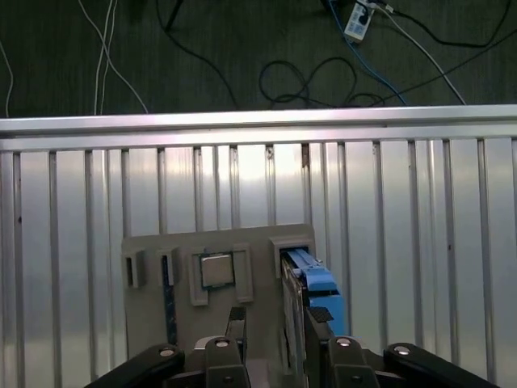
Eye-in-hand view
Input: If the disk is dragged toward the small grey chip @ column 216, row 272, which side of the disk trails, left or right?
1: left
2: right
Output: 2: right
Input: If a second camera were placed far out along the first camera's view direction, facing back at it, which object would it see as closer, the small grey chip @ column 216, row 272 or the disk?
1: the disk
2: the small grey chip
Output: 2: the small grey chip
Input: If the camera focused exactly on the small grey chip @ column 216, row 272, would the disk be blurred because it lies behind the focus or in front of the focus?
1: behind the focus
2: in front of the focus
Output: 2: in front of the focus
Input: If a person has spotted the small grey chip @ column 216, row 272, is looking leftward in the picture the right advice for finding the disk?
1: no
2: yes
Output: 1: no
